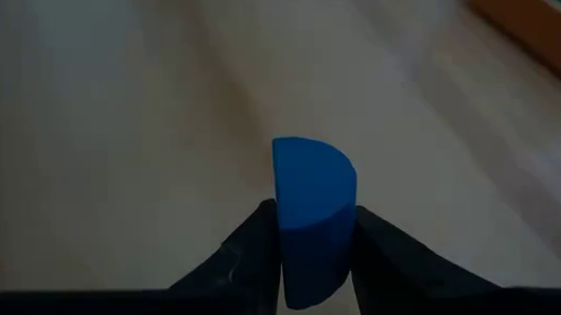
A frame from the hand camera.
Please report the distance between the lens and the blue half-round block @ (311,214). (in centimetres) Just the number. 7.7
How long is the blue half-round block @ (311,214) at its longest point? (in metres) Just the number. 0.043
